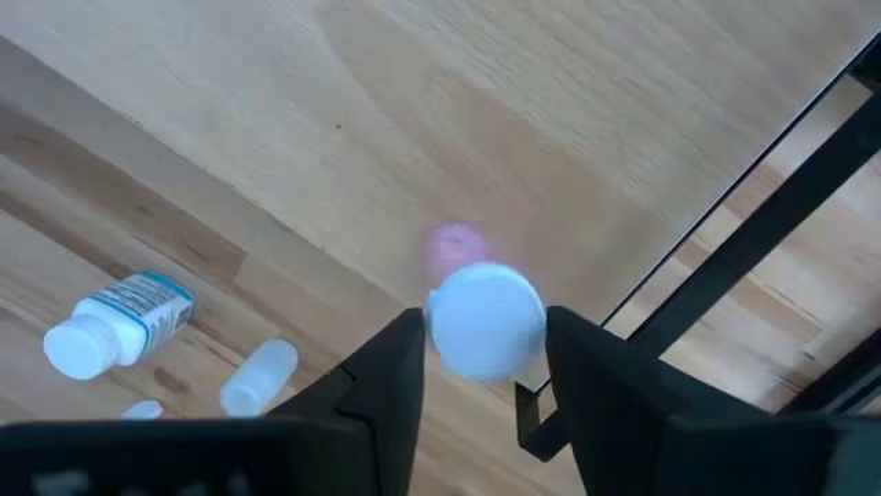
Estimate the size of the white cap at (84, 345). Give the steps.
Actual span ≈ 4.2 cm
Edges: (53, 364), (112, 329)
Span in the image = sqrt((112 - 53)^2 + (364 - 329)^2) = 69 px
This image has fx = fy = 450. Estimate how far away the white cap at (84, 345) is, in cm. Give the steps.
Depth = focal length * actual span / span in the image = 450 * 4.2 / 69 = 27.4 cm
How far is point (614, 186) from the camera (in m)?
0.148
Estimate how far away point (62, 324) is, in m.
0.277
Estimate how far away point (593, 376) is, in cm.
7.8
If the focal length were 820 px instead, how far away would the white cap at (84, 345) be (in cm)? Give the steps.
Depth = focal length * actual span / span in the image = 820 * 4.2 / 69 = 49.9 cm
